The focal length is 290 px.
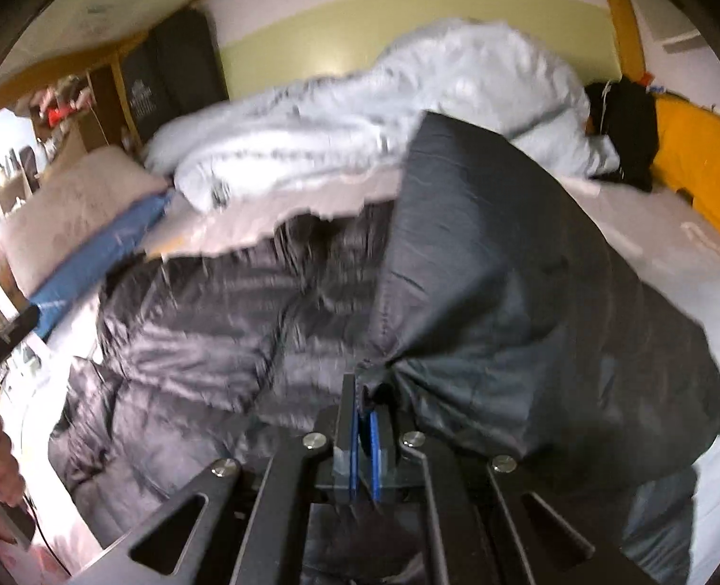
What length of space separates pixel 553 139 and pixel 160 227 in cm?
99.7

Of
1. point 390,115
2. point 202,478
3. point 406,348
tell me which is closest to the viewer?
point 202,478

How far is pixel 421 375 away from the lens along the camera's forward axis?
115 mm

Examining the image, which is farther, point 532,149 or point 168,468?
point 532,149

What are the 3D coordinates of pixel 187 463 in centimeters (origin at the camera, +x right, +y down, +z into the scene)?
(-11.8, 11.4, 14.7)

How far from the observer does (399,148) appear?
49.6 cm

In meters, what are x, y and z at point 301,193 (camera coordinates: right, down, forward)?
(-0.117, -0.200, 0.557)

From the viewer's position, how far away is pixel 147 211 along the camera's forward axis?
721 mm

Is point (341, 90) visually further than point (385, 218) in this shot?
Yes

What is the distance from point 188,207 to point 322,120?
49.9 centimetres

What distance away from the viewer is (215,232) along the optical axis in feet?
1.745

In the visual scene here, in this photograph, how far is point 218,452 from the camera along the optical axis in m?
0.152

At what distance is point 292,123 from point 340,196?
9.84 inches

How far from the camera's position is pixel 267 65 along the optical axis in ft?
2.363

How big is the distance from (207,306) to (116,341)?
140 mm

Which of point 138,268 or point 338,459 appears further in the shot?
point 138,268

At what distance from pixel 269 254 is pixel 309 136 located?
32.6 centimetres

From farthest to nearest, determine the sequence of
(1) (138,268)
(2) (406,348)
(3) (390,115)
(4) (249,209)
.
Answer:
1. (4) (249,209)
2. (3) (390,115)
3. (1) (138,268)
4. (2) (406,348)

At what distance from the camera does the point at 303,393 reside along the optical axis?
0.176 meters

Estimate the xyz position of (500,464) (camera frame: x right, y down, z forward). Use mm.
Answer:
(38, 46, 61)

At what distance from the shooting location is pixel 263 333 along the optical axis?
231 mm

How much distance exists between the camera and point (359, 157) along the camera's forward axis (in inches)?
20.86

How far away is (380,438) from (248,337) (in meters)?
0.185
